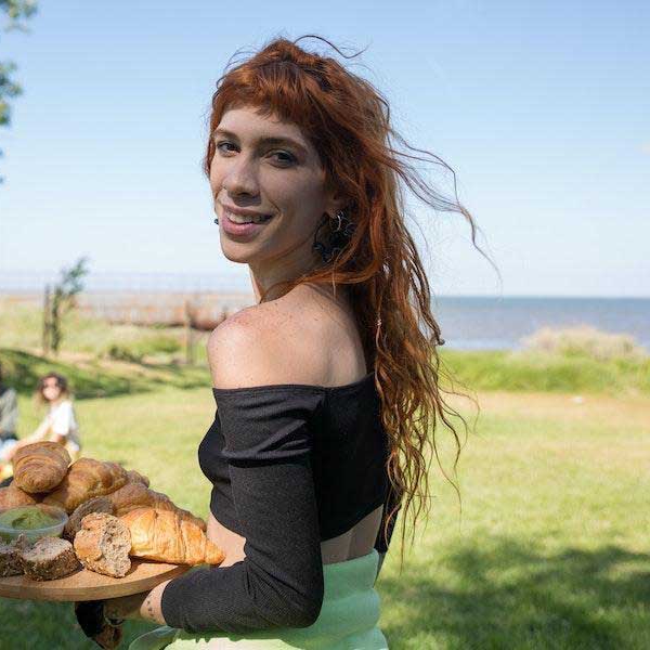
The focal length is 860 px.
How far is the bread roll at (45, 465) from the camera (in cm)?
209.4
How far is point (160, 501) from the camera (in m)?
2.037
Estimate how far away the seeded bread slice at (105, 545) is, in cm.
178.1
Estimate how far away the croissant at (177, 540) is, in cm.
179.8
